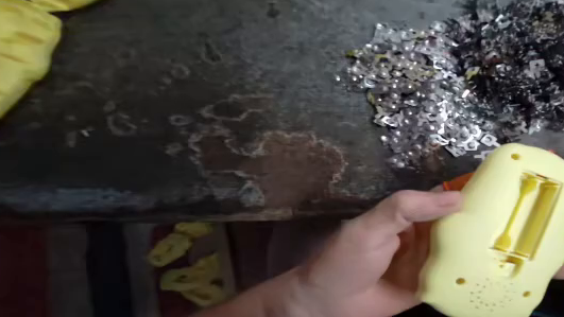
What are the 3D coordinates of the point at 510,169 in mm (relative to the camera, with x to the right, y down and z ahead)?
(97, 4, 138)

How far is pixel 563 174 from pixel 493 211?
0.153 ft

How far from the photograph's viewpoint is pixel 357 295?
0.592ft

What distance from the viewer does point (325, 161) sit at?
251mm

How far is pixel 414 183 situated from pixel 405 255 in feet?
0.226

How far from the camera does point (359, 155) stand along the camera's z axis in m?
0.242

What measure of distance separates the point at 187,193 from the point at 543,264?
0.233m

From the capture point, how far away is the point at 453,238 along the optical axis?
0.449 ft

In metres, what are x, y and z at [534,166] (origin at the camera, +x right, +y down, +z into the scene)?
(0.109, 0.002, 0.136)

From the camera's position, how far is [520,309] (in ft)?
0.421

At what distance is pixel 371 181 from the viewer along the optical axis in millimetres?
235

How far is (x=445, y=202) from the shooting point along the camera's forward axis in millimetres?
141

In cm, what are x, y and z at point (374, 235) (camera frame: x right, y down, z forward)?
(3.5, 4.5, 15.6)

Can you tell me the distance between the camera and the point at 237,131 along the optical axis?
28.2 cm

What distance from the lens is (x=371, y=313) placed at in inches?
7.28
